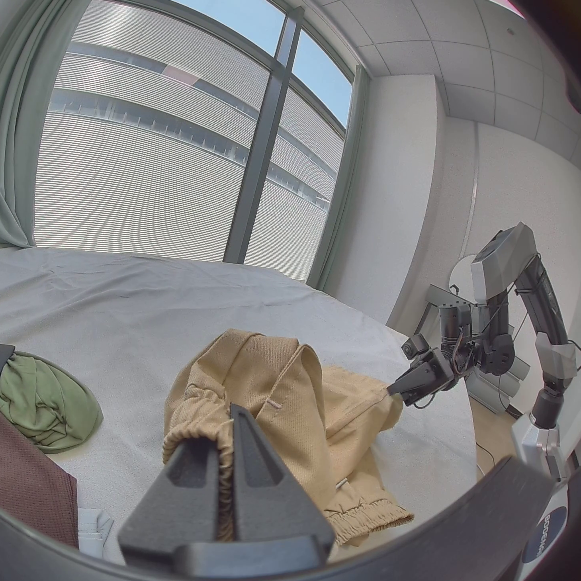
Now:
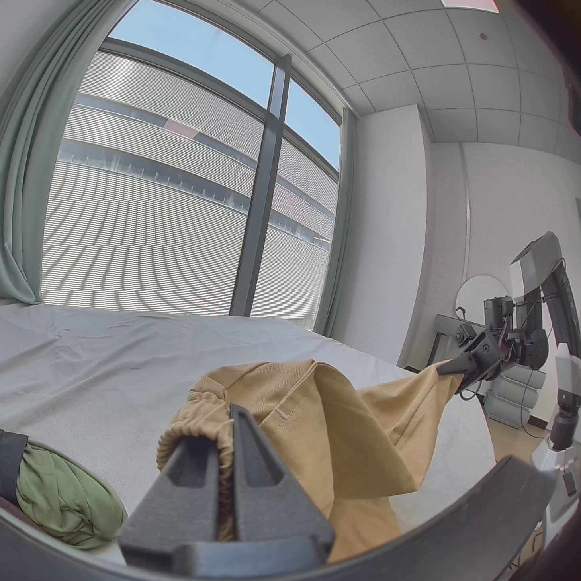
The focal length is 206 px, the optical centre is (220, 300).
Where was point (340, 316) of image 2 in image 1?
[334, 273]
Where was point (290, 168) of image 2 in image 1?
[295, 121]
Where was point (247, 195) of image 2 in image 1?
[247, 146]
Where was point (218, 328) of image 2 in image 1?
[210, 271]
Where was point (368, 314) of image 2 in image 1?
[361, 277]
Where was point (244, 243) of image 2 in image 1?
[241, 194]
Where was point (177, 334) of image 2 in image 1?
[169, 275]
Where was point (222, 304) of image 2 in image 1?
[215, 252]
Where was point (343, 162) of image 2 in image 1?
[351, 122]
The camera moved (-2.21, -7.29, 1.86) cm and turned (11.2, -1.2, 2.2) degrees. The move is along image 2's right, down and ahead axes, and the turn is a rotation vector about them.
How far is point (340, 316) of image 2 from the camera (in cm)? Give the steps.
Match in image 1: (334, 273)
Lens distortion: too large to triangulate
Depth ≈ 192.7 cm
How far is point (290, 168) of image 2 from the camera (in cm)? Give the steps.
Match in image 1: (295, 121)
Lens distortion: too large to triangulate
Depth ≈ 157.9 cm
